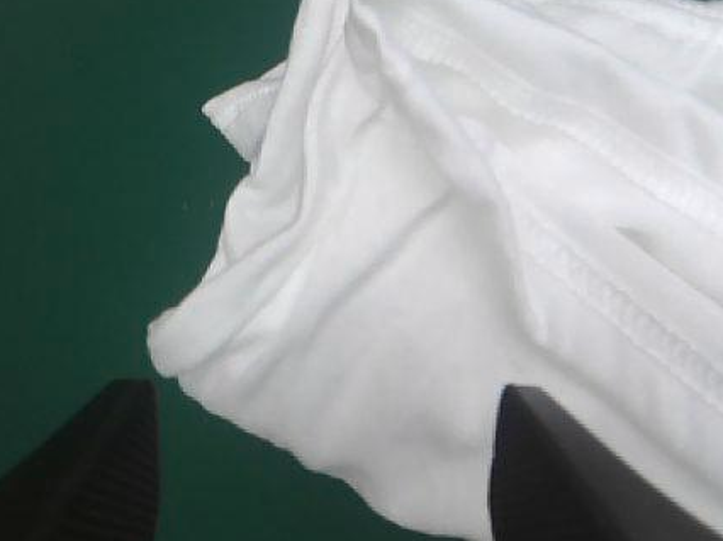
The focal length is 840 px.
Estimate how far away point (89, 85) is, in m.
0.349
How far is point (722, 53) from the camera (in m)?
0.203
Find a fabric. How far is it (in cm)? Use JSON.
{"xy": [567, 177], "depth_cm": 21.3}
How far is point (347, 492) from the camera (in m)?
0.259
